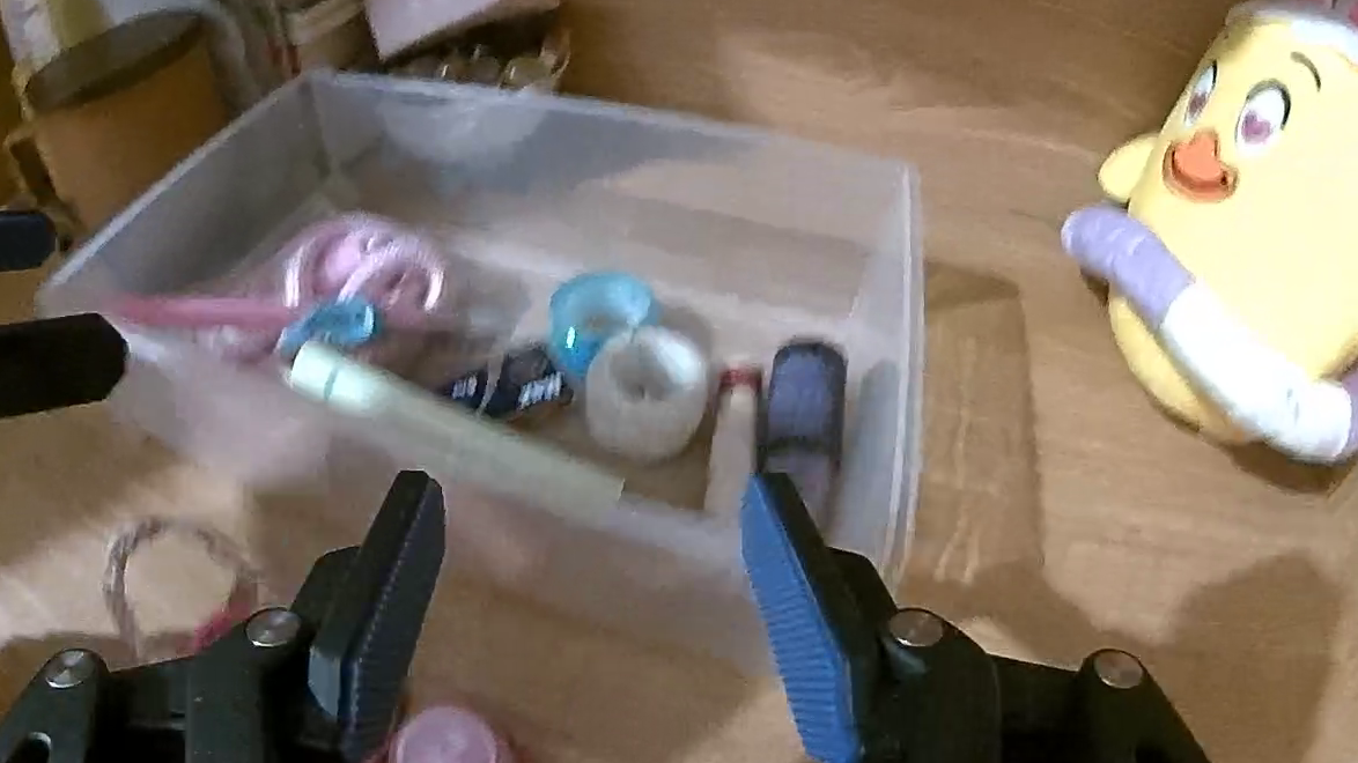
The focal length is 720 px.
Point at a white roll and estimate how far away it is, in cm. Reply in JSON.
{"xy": [649, 379], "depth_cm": 23.1}
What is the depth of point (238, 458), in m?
0.216
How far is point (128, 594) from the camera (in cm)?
19.2
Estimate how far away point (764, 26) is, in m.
0.329
